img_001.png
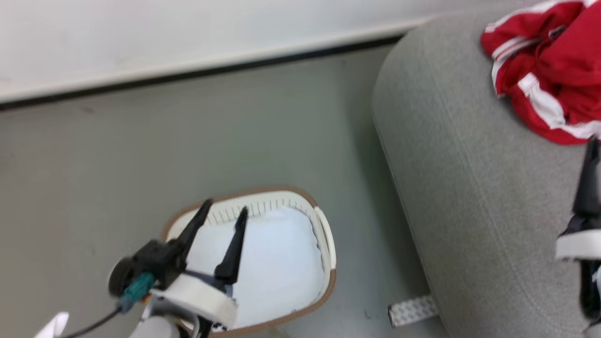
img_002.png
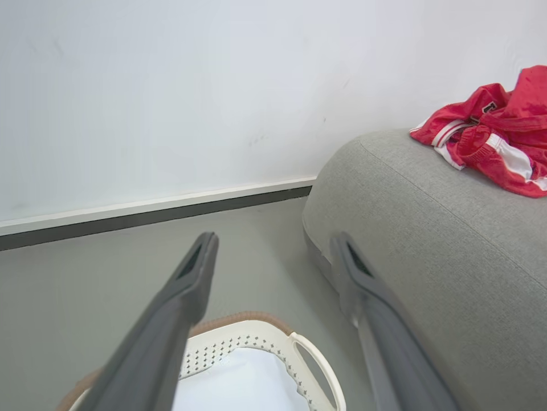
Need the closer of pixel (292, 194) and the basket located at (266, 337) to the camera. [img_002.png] basket located at (266, 337)
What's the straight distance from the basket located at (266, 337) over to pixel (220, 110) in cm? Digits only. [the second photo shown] 44.5
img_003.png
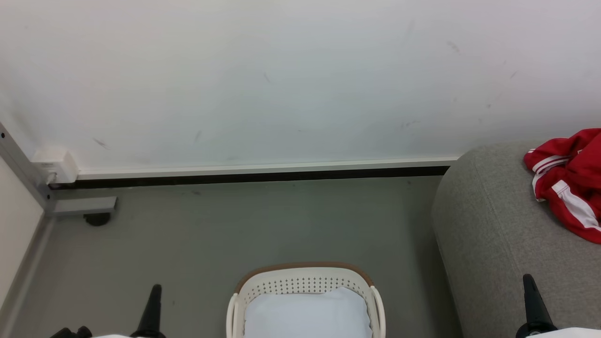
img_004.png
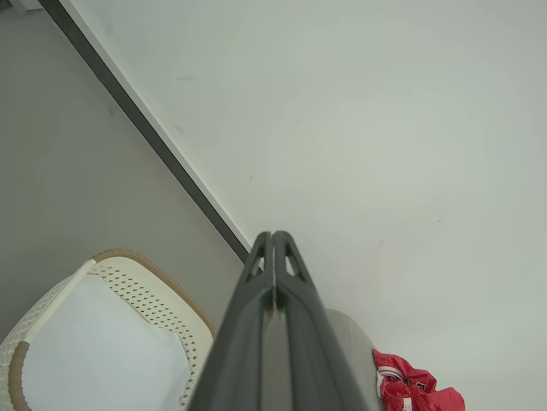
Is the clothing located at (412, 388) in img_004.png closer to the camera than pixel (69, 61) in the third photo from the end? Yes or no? No.
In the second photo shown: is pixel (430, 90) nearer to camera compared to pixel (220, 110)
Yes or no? No.
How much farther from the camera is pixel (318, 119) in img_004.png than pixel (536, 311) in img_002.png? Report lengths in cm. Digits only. 34.2
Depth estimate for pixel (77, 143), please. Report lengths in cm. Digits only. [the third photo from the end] 48.6
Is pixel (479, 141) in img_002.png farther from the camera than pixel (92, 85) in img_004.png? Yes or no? No.
